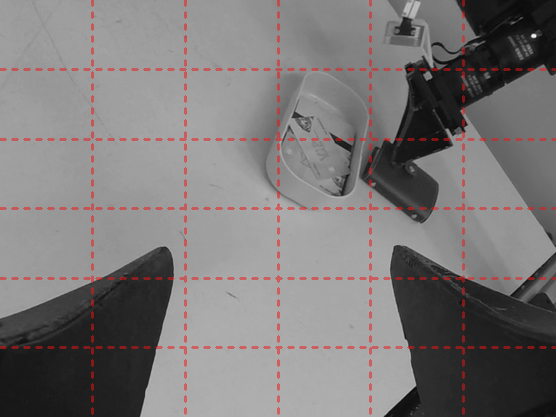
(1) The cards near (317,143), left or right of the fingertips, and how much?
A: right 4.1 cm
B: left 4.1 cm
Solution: A
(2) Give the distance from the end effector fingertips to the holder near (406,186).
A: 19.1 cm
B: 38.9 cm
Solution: B
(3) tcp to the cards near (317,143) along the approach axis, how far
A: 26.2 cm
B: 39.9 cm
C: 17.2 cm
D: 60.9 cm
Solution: A
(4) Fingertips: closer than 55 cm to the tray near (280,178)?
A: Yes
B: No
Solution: A
